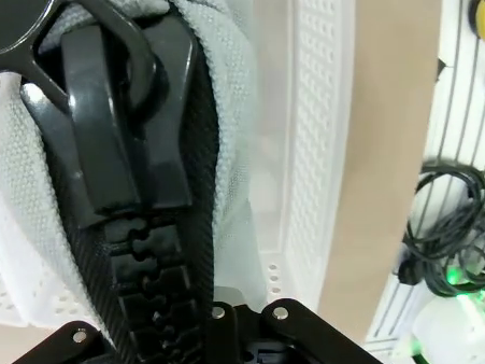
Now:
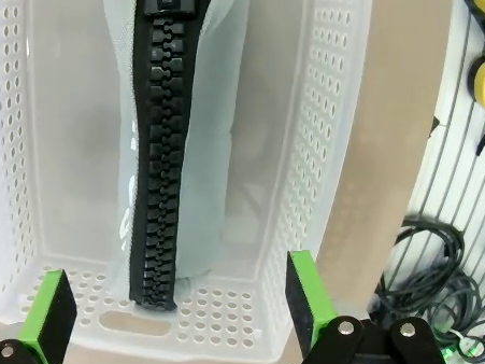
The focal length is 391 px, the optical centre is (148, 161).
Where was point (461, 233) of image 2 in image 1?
[482, 172]
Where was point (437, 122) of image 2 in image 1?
[442, 64]
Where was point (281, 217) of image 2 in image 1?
[295, 186]
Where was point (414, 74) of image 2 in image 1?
[412, 24]
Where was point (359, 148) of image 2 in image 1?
[365, 106]
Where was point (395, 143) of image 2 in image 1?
[401, 97]
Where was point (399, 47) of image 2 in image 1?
out of view
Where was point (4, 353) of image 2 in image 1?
on the gripper
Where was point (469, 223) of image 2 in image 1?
out of view
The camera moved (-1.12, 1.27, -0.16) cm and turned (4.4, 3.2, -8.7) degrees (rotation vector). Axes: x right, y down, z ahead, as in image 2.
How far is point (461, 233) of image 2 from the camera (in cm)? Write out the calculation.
In image 1: (482, 172)
Lens distortion: too large to triangulate
Estimated depth ≈ 39.8 cm
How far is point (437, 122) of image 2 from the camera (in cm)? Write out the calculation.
In image 1: (442, 64)
Lens distortion: too large to triangulate
Estimated depth ≈ 33.4 cm
